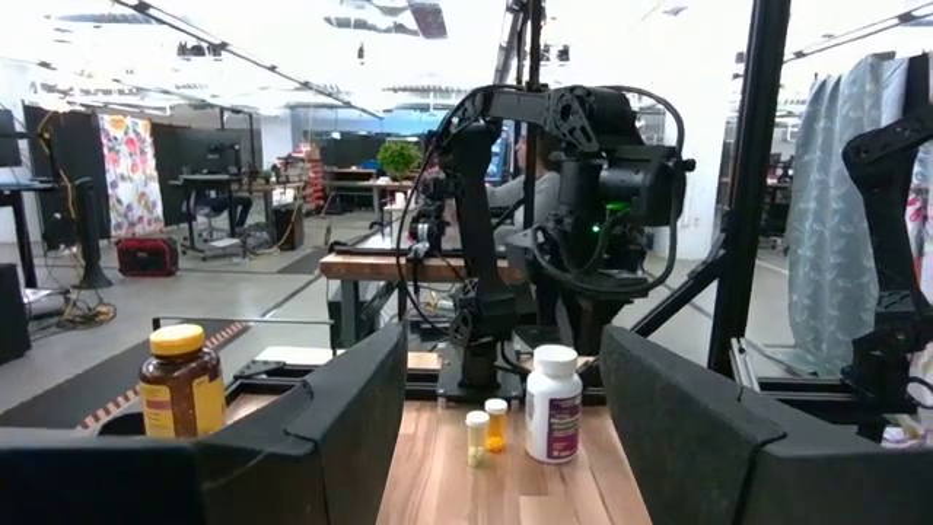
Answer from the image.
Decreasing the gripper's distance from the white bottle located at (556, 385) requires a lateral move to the right.
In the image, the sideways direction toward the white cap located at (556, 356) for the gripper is right.
